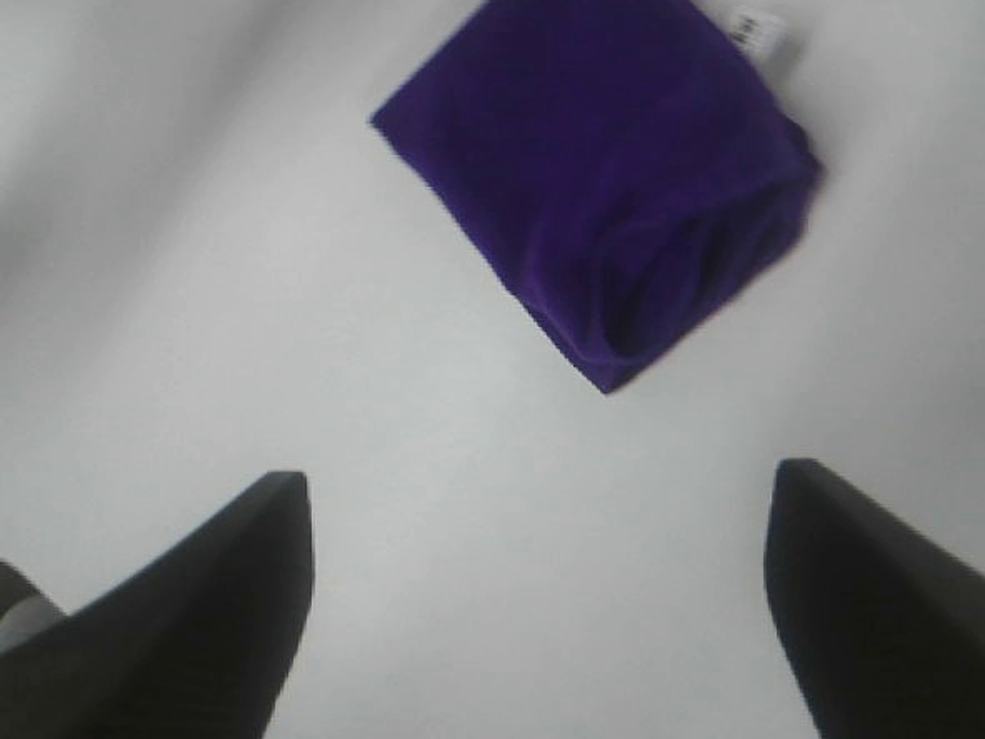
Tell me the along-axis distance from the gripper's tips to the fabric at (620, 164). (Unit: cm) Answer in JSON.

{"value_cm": 23.6}

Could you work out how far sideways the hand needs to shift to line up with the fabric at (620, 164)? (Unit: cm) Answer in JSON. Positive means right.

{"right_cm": 4.0}

